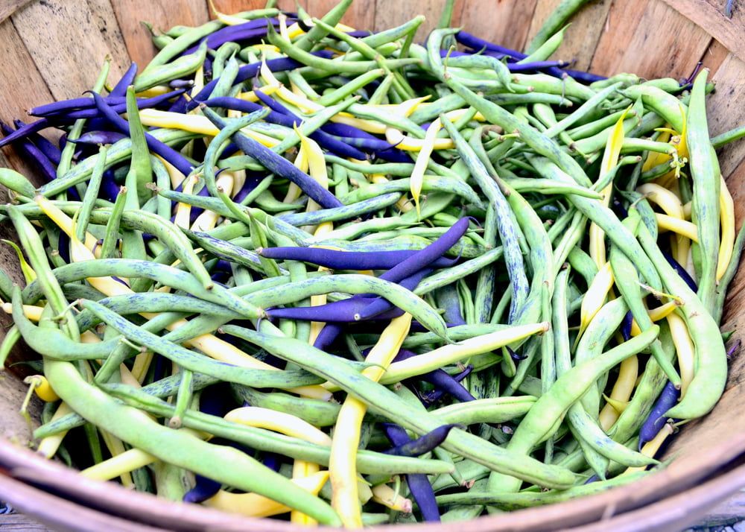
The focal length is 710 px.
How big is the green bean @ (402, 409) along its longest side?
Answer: 6.6 inches
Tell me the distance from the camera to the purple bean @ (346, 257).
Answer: 14.0 inches
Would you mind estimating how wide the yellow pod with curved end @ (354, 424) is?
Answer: 0.4 inches
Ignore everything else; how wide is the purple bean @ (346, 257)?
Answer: 0.4 inches
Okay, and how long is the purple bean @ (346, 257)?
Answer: 3.9 inches
